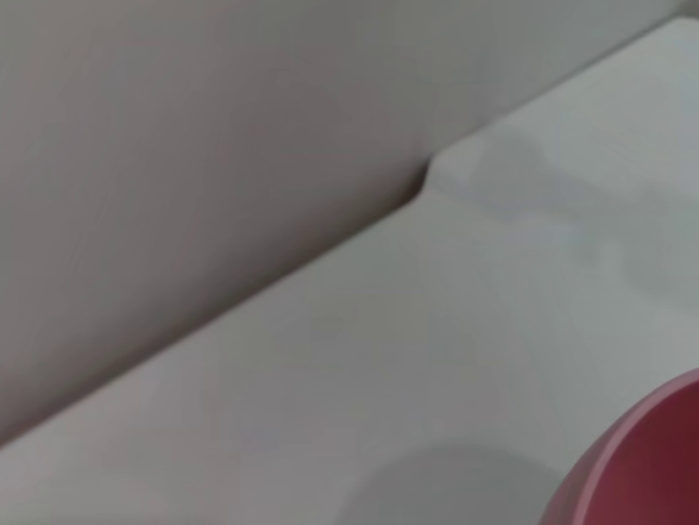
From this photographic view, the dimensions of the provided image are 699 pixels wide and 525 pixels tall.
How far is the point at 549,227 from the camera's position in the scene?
1.506 ft

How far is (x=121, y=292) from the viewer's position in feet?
1.12

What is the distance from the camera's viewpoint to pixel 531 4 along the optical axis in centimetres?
45.8

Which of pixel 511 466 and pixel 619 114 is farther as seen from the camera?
pixel 619 114

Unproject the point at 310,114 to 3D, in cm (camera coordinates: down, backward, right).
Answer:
(-7.4, -36.2, -1.9)

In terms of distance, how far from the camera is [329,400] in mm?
352

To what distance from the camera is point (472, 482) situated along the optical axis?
33.1 cm

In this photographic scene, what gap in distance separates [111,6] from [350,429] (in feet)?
0.68

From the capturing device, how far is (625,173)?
20.02 inches

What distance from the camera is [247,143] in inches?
13.41

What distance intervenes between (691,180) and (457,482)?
1.003 feet

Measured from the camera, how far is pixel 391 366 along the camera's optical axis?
370 millimetres

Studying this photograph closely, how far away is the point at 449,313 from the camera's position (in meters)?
0.40

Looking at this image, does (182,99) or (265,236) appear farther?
(265,236)

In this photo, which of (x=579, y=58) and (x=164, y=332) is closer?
(x=164, y=332)

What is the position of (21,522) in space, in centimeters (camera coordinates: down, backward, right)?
(10.5, -29.6, -13.2)

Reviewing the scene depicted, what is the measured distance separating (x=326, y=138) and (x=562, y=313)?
165mm

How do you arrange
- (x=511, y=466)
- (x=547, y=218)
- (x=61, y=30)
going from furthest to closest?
(x=547, y=218), (x=511, y=466), (x=61, y=30)

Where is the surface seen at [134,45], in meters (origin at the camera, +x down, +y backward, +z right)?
(-0.078, -0.263, -0.078)

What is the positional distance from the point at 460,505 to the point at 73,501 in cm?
16.5

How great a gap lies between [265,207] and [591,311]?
7.58 inches

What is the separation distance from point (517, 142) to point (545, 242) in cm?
10.1

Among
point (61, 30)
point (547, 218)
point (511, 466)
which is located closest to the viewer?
point (61, 30)
